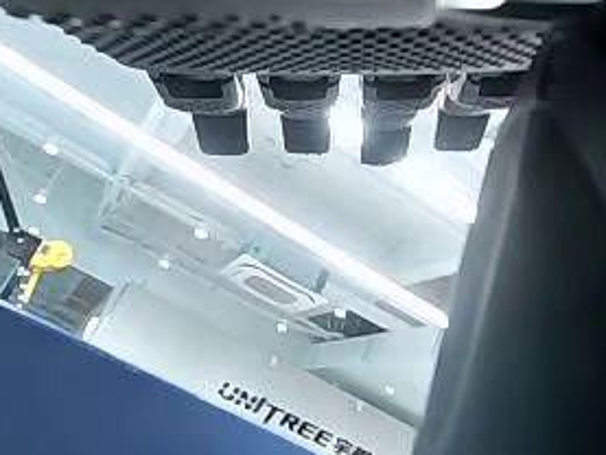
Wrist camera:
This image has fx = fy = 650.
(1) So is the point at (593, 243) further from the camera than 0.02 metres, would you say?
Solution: Yes
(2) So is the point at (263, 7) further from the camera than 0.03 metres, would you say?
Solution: Yes
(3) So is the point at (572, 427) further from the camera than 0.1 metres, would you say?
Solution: No
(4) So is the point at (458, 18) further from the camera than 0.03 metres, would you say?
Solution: Yes
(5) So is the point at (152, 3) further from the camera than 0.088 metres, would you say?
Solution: No
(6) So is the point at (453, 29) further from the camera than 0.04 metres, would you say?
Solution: Yes
